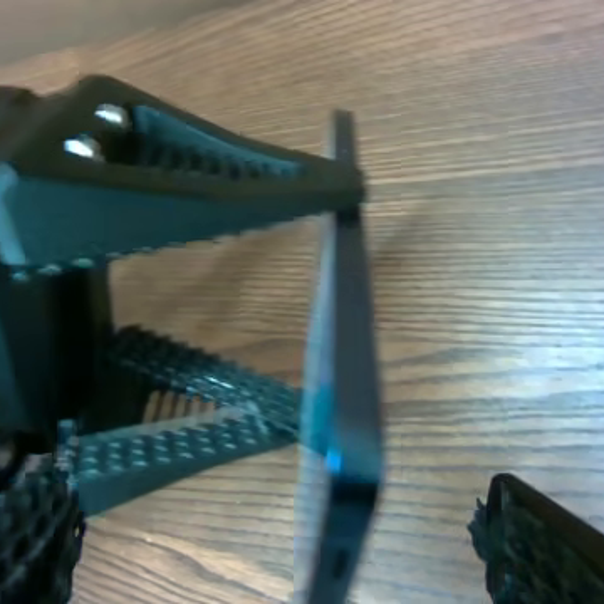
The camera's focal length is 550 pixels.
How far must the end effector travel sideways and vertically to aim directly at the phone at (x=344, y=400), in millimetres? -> Just 8 mm to the right and 24 mm up.
